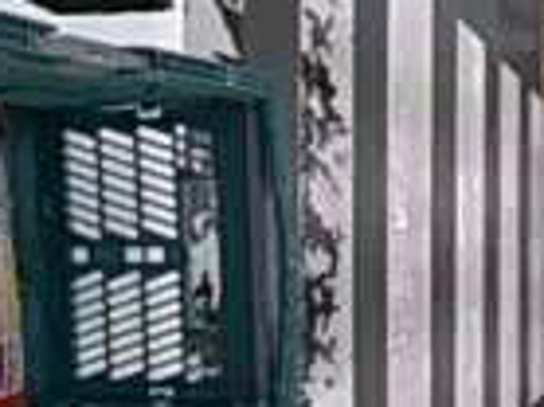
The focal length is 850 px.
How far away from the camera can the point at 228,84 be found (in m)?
0.48

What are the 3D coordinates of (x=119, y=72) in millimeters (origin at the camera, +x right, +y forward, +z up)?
(-65, 421, 59)

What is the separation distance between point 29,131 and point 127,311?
0.419 feet

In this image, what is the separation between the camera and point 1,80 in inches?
18.15

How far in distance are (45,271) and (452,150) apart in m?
3.60

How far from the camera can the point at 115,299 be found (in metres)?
0.57

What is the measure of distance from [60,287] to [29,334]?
34mm

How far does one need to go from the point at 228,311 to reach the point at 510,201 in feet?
15.85

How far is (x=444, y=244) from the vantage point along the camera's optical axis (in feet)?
12.71

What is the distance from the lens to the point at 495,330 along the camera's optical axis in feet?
15.56

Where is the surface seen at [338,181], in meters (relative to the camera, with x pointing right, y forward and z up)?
(0.228, 2.852, 0.070)

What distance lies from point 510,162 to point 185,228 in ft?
15.89

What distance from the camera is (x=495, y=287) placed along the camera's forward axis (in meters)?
4.75

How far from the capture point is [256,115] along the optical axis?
0.52 m

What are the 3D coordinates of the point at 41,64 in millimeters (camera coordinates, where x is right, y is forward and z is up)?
(-90, 390, 56)

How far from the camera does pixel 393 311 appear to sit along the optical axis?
3271 mm

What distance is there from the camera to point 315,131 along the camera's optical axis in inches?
106.40

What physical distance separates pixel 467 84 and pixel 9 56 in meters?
4.10
